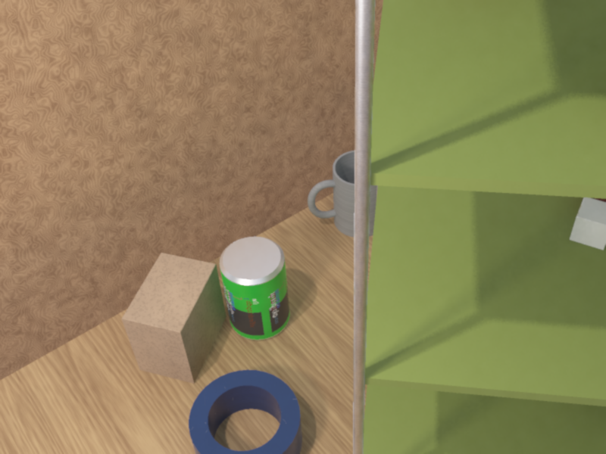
How far from the camera would you say the can located at (255, 287) is? Answer in millimetres. Format: JSON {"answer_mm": 816}
How far back from the lens is the box located at (176, 317)? Answer in millimetres. Format: JSON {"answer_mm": 794}
Estimate how far from the lens the spot at (469, 400) is. Answer in millimetres. Format: JSON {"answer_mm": 809}
Does the spot at (404, 451) appear closer to the camera than the spot at (348, 323) in this picture? Format: JSON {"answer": true}
Of the two, the spot at (401, 26) and the spot at (270, 449), which one is farther back? Format: JSON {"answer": "spot at (270, 449)"}
Estimate the distance from the camera to the spot at (256, 96). Answer in millimetres. Format: JSON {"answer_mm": 1101}
Find the distance between the spot at (207, 408) and the camera. Answer in millimetres. Format: JSON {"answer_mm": 772}
what's the real distance the can located at (255, 287) to the spot at (270, 449)
Answer in millimetres. Format: JSON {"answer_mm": 175}
